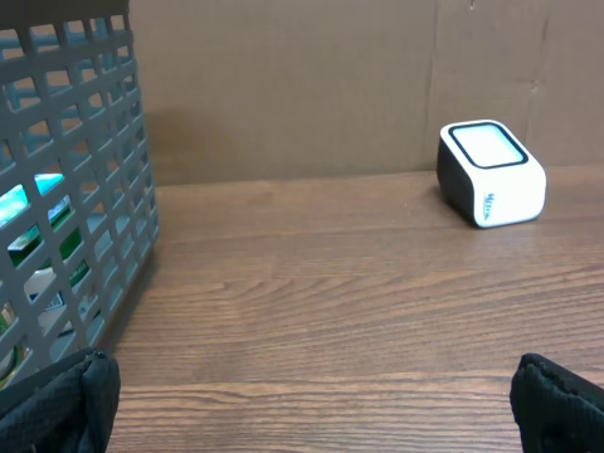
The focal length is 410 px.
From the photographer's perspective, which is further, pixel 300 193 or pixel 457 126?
pixel 300 193

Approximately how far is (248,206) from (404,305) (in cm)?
27.2

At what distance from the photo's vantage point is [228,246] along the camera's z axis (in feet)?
1.549

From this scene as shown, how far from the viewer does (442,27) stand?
0.525m

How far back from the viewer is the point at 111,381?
10.0 cm

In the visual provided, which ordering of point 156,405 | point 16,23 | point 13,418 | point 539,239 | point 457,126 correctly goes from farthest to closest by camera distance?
point 457,126
point 539,239
point 156,405
point 16,23
point 13,418

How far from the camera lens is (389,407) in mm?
275

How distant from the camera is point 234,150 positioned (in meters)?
0.622

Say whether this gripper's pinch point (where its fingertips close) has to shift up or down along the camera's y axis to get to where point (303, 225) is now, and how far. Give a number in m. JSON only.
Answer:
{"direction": "up", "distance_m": 0.035}

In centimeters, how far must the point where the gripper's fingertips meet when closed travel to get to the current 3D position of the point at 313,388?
21.4

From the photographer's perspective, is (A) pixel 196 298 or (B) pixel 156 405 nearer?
(B) pixel 156 405

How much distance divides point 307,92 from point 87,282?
1.302ft

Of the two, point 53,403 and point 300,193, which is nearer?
point 53,403

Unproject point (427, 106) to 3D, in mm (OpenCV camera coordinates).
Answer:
(178, -170, 575)

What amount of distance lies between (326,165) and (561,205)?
0.320m

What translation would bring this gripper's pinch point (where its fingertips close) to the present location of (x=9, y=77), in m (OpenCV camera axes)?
(-0.147, -0.108, 0.110)

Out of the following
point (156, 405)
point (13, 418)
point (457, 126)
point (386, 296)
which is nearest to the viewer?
point (13, 418)

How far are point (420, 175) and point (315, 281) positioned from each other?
290mm

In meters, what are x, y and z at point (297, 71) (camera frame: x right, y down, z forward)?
(-0.006, -0.214, 0.562)

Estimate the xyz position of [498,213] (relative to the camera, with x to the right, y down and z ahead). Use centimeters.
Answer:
(22.2, -1.5, 45.5)

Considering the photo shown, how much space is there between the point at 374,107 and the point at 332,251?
0.247m

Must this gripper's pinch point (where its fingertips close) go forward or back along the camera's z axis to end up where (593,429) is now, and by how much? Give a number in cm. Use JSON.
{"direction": "back", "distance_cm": 2.7}

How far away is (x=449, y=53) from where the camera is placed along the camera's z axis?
1.771 feet

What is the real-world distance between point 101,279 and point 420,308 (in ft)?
0.864

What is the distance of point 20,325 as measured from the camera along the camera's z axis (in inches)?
8.42

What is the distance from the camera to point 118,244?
34.8 centimetres

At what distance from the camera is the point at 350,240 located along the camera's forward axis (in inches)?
18.14
